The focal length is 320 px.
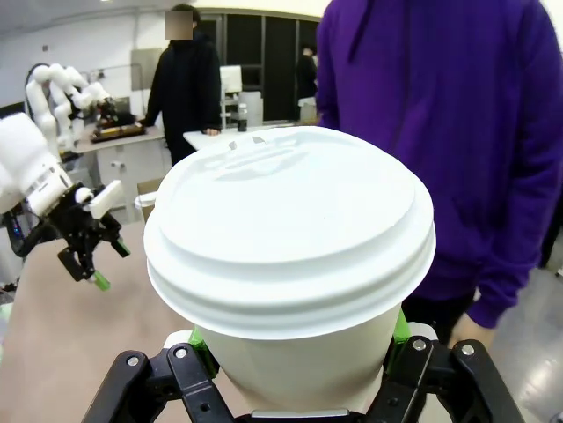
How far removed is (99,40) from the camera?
4.689m

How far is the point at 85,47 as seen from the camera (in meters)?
4.606

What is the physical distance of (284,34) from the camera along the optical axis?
6.193m

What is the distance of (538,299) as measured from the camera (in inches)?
69.62

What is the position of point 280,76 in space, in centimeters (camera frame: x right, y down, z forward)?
(-3.6, -310.8, 651.1)

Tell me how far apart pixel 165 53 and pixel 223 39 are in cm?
461.0

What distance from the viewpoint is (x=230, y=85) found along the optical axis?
16.025ft

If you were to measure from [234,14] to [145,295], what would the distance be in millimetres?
6659

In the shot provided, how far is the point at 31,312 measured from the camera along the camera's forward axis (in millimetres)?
524

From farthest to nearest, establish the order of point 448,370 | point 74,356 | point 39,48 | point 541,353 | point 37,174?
point 39,48 → point 541,353 → point 74,356 → point 37,174 → point 448,370

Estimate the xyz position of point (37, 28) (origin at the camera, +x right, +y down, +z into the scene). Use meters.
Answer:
(-4.578, -3.566, 3.908)

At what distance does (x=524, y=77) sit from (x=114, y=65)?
6517mm

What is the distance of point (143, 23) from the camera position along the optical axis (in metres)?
4.962

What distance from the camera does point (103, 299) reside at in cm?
59.4

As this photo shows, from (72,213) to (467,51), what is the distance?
23.65 inches

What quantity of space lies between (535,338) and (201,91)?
104.94 inches

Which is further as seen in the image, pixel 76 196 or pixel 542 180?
pixel 76 196

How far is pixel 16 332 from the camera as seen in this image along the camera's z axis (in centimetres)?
46.6

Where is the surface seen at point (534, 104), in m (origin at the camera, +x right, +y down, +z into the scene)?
(0.304, -0.138, 0.281)

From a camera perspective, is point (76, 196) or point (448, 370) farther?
point (76, 196)

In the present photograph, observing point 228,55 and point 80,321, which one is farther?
point 228,55

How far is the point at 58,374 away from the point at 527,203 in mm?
766

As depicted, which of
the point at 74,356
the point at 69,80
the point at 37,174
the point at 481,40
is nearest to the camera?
the point at 481,40
